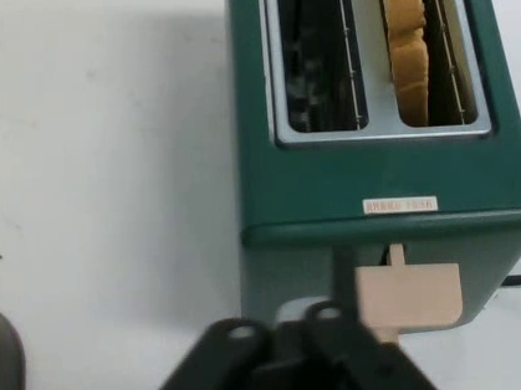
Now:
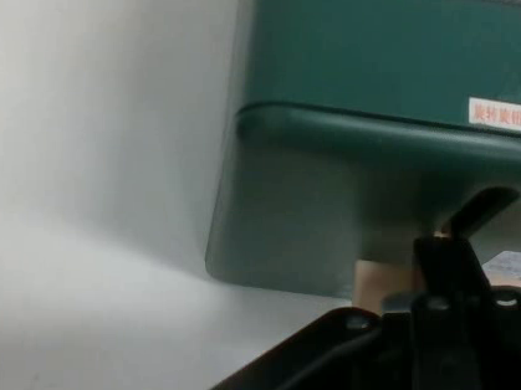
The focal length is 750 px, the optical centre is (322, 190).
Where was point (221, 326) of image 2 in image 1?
hidden
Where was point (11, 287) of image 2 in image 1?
[116, 388]
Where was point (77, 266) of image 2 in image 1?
[157, 365]
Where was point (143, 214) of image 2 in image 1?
[194, 321]
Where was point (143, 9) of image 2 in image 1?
[167, 180]
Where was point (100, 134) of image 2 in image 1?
[154, 273]
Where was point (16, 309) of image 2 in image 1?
out of view
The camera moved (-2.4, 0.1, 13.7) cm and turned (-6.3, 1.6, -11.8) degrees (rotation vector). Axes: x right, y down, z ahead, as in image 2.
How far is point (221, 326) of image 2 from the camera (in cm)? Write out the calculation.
Same point in image 1: hidden, so can't triangulate
Depth by eye ~ 28.6 cm
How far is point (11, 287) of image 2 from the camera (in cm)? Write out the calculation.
Same point in image 1: (116, 388)
Lens distortion: small
With the camera's turn undone = (116, 388) rotated by (6.3, -1.6, 11.8) degrees = (70, 256)
Shift in x = 70 - 11 = 59 px
Pixels from centre = 70 - 322 = -252 px
Depth = (focal length * move right - pixels from centre * move ahead) / shift = (750 * (-2.4) - (-252) * 13.7) / 59 = (-1800 - (-3452.4)) / 59 = 1652.4 / 59 = 28.0 cm
